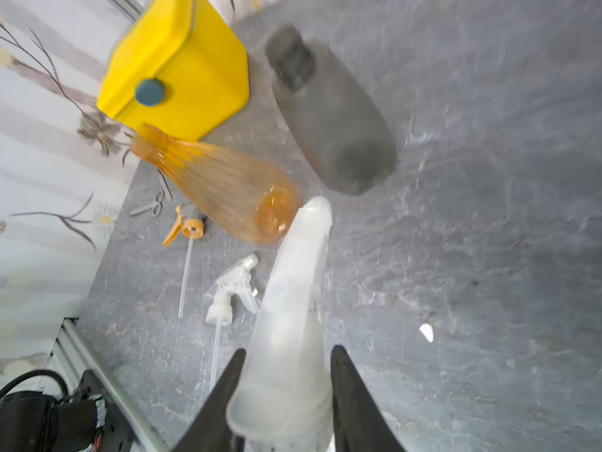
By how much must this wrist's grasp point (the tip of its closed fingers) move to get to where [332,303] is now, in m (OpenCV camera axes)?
(0.036, 0.025, 0.170)

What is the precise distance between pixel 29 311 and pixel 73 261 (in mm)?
123

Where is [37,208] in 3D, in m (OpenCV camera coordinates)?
(-0.584, -0.037, 0.526)

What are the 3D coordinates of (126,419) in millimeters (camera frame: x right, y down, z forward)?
(-265, 271, 375)

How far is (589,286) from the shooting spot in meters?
0.180

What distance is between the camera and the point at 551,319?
0.606ft

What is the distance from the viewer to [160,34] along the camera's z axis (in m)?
0.331

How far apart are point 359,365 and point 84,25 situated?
2.746 feet

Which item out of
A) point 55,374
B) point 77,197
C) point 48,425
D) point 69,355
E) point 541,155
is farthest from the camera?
point 77,197

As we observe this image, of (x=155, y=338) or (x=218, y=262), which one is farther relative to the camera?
(x=155, y=338)

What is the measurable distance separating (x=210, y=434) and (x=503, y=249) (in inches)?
9.13

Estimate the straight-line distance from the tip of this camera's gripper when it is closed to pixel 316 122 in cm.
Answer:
15.6

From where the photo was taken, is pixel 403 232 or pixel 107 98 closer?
pixel 403 232

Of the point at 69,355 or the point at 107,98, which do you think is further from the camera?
the point at 69,355

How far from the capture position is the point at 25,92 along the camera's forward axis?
48.7 centimetres

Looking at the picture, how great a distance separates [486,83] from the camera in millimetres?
247

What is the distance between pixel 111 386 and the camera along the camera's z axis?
0.418m

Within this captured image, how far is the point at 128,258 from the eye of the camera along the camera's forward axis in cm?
51.6

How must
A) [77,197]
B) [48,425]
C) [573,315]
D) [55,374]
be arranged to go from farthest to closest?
[77,197]
[55,374]
[48,425]
[573,315]

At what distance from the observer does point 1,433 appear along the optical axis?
0.287m

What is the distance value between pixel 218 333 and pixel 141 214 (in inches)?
14.24

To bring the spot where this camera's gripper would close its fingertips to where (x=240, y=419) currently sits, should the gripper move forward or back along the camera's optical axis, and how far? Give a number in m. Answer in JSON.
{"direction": "back", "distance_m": 0.024}

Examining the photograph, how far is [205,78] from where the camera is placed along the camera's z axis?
1.248ft

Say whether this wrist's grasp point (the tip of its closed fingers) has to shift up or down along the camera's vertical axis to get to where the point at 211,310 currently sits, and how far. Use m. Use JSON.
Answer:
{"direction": "down", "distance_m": 0.050}

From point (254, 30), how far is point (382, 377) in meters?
0.582

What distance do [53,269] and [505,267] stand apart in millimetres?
819

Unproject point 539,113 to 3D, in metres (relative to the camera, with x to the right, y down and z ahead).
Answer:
(0.195, -0.086, 0.220)
